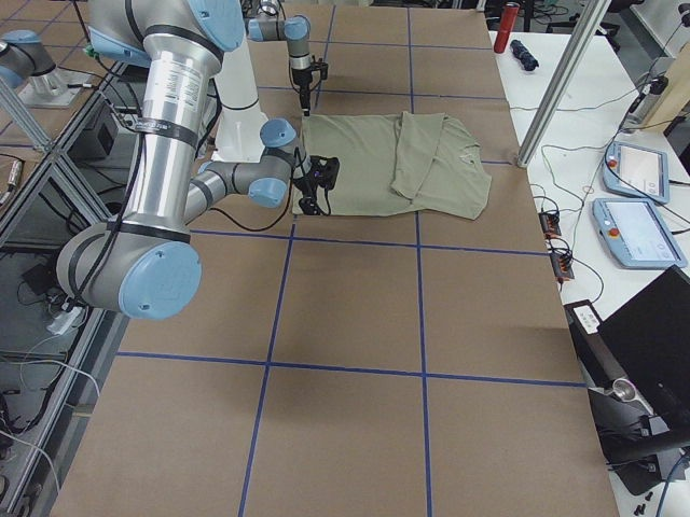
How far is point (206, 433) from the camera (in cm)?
92.7
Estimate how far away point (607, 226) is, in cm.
137.5
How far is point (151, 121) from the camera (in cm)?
57.4
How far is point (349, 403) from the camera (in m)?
0.97
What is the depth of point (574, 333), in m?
1.09
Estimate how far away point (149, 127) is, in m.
0.57
